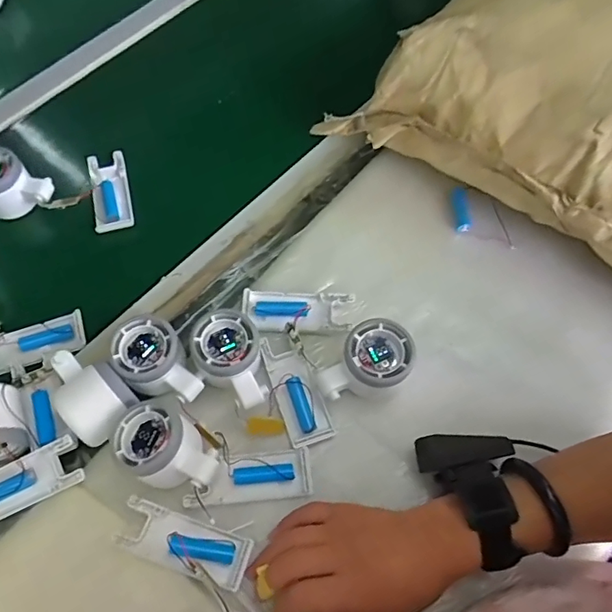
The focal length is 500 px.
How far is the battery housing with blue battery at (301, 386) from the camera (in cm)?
44.2
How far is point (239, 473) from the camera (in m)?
0.400
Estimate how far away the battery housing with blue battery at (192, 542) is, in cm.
38.8
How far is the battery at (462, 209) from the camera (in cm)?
50.9
